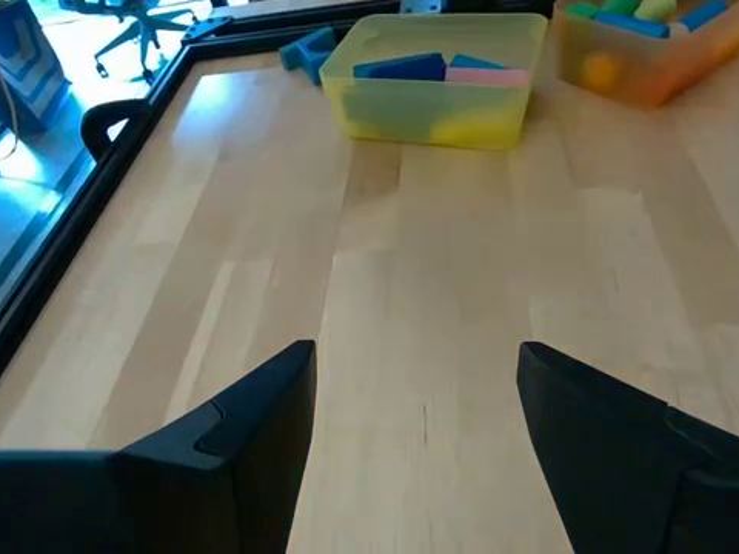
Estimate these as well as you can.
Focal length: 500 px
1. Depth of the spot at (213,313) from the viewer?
about 36.7 cm
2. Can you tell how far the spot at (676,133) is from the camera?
about 41.9 cm
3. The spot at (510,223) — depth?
about 38.0 cm
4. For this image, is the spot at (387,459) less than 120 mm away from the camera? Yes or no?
no
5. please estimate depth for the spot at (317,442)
about 29.0 cm
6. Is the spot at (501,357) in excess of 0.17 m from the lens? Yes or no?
yes
